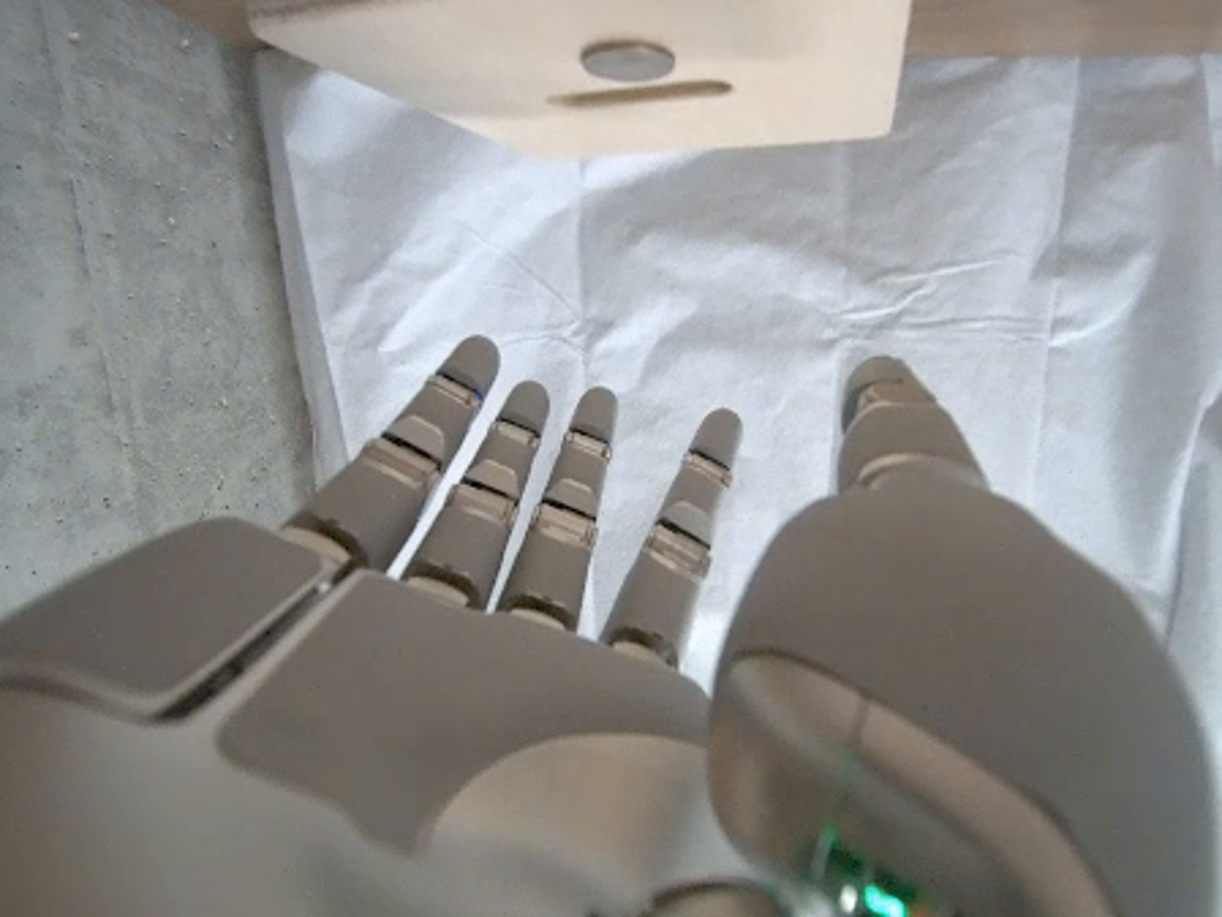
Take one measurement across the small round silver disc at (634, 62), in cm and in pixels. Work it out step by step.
Real size ≈ 2.3 cm
Edge pixels: (581, 62), (673, 62)
Apparent size = 673 - 581 = 92 px
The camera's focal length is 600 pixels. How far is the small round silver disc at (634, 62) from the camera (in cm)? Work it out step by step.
Depth = focal length · real size / apparent size = 600 · 2.3 / 92 = 15.0 cm
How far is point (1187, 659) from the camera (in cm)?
53.4
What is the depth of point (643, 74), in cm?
16.1
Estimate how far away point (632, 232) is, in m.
0.51
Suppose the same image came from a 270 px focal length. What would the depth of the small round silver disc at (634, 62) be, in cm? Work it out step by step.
Depth = focal length · real size / apparent size = 270 · 2.3 / 92 = 6.8 cm
